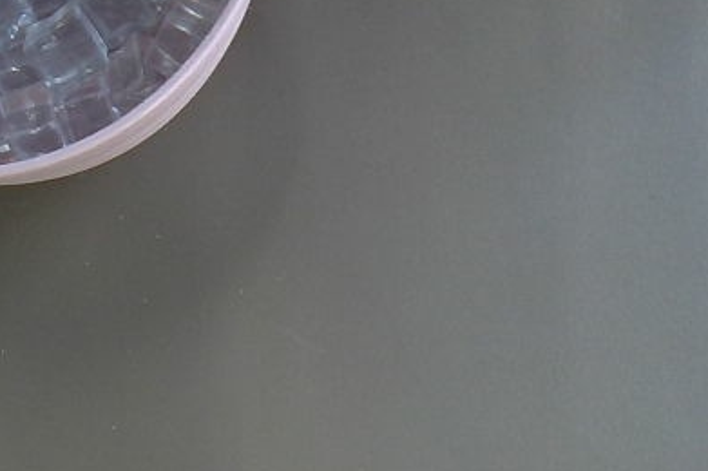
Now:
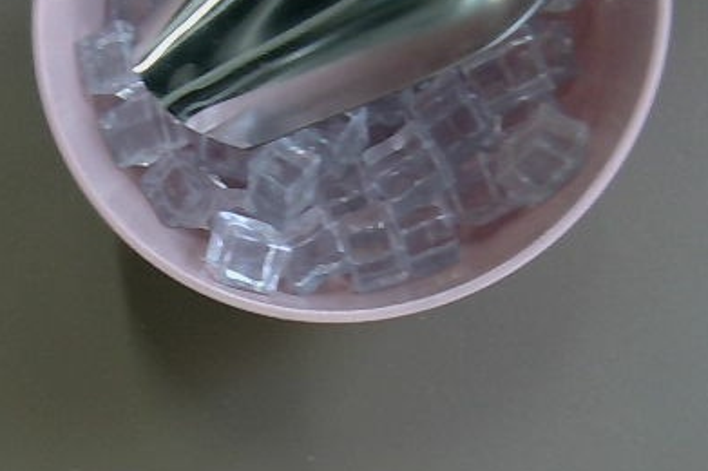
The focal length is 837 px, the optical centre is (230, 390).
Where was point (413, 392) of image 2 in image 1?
[112, 291]
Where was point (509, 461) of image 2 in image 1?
[200, 363]
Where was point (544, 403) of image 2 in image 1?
[236, 306]
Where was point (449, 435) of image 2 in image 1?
[144, 336]
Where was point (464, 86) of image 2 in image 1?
out of view
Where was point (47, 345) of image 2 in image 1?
out of view
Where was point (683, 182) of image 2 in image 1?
[382, 91]
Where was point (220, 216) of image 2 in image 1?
out of view
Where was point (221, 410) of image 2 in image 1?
out of view
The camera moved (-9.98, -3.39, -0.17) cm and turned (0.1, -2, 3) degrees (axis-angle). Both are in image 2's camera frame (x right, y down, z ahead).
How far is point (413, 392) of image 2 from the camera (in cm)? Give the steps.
In image 1: (112, 291)
Lens distortion: small
Corrected for the turn = (112, 291) rotated by (-0.1, 2, -3) degrees = (137, 298)
Parallax in x = 137 - 413 = -276 px
Pixels from centre = 137 - 230 = -93 px
Depth = (focal length · move right - pixels from centre · move ahead) / parallax = (837 · (-9.98) - (-93) · (-0.17)) / (-276) = (-8353.26 - 15.81) / (-276) = -8369.07 / (-276) = 30.3 cm
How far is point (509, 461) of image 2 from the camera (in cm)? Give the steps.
In image 1: (200, 363)
Lens distortion: small
Corrected for the turn = (200, 363) rotated by (-0.1, 2, -3) degrees = (228, 365)
Parallax in x = 228 - 509 = -281 px
Pixels from centre = 228 - 230 = -2 px
Depth = (focal length · move right - pixels from centre · move ahead) / parallax = (837 · (-9.98) - (-2) · (-0.17)) / (-281) = (-8353.26 - 0.34) / (-281) = -8353.6 / (-281) = 29.7 cm
